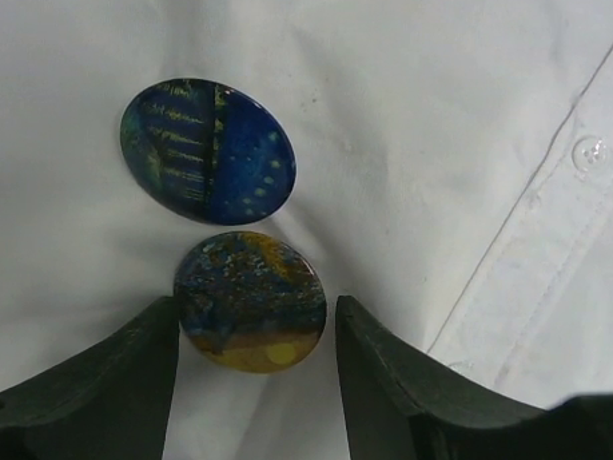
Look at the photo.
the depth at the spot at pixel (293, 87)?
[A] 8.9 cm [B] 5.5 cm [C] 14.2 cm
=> C
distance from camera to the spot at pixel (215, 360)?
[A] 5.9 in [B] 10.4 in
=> A
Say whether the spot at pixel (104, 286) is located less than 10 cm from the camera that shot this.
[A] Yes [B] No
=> B
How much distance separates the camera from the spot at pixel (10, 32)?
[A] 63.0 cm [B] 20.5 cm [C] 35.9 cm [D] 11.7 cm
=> D
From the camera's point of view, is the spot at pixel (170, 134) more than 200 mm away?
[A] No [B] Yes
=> A
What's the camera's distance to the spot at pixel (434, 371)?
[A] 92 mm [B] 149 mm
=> A
